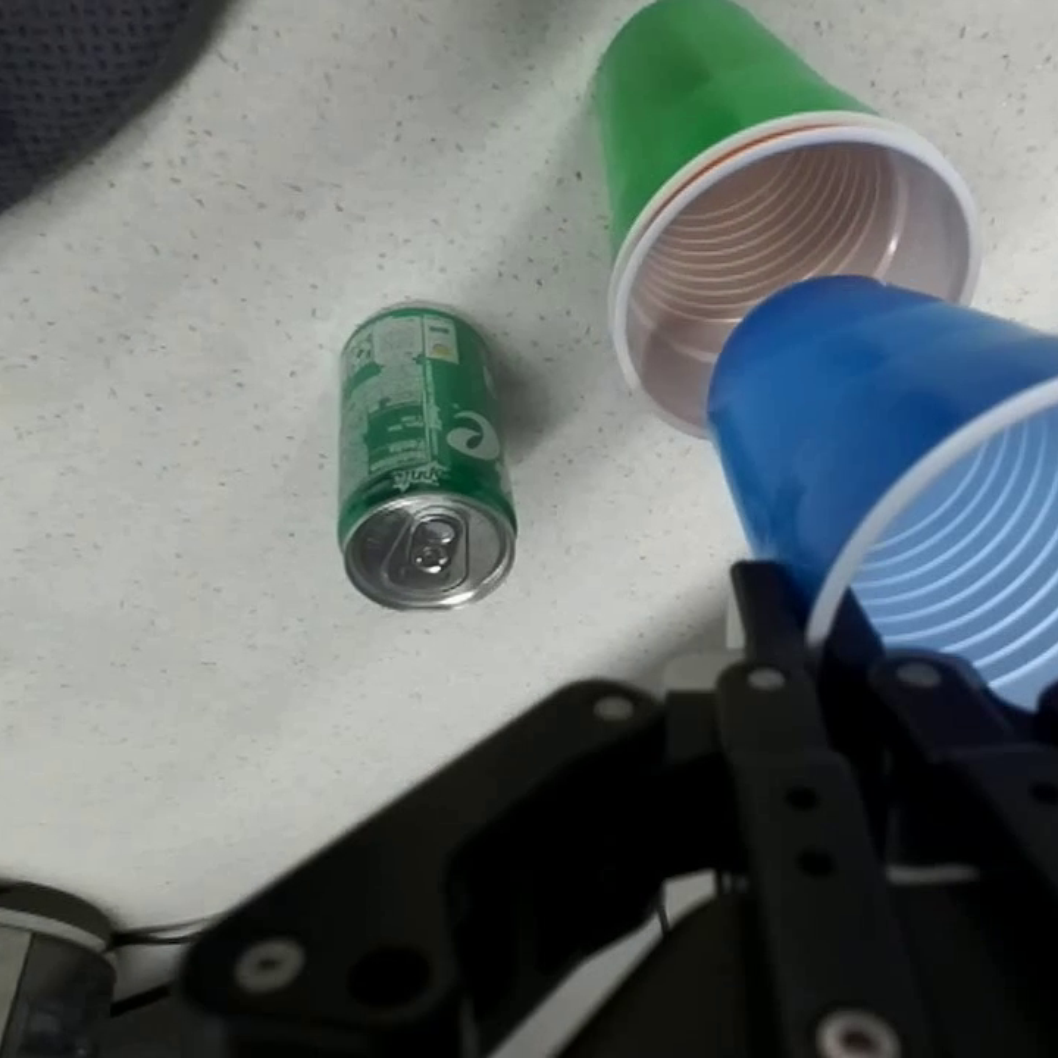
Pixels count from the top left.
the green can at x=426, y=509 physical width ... 54 mm
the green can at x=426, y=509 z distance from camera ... 333 mm
